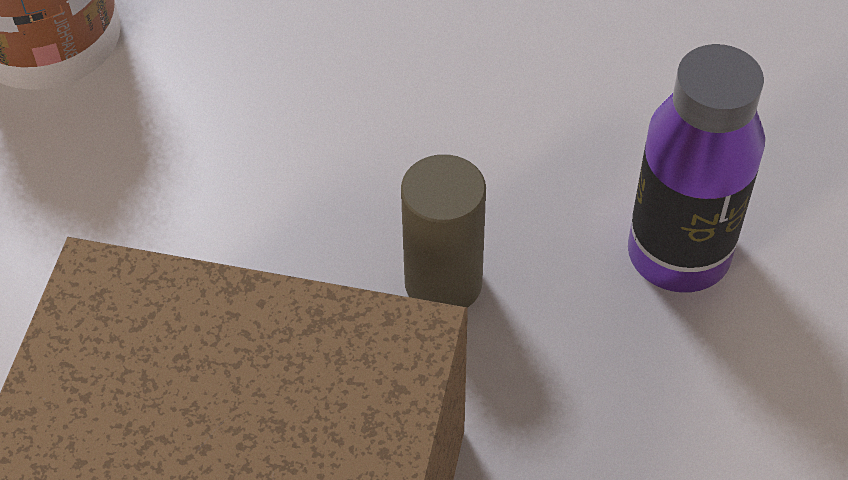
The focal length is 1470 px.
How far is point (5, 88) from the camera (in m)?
0.653
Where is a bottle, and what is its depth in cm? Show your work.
Location: (698, 171)
Edges: (643, 154), (754, 181)
Size in pixels = √((754 − 643)² + (181 − 154)²) = 114 px
Real size ≈ 4.2 cm
Distance = focal length × real size / size in pixels = 1470 × 4.2 / 114 = 54.2 cm
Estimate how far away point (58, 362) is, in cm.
47.0
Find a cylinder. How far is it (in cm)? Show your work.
Location: (443, 230)
Edges: (402, 231), (484, 231)
Size in pixels = 484 − 402 = 82 px
Real size ≈ 3.1 cm
Distance = focal length × real size / size in pixels = 1470 × 3.1 / 82 = 55.6 cm
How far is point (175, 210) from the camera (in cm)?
61.4
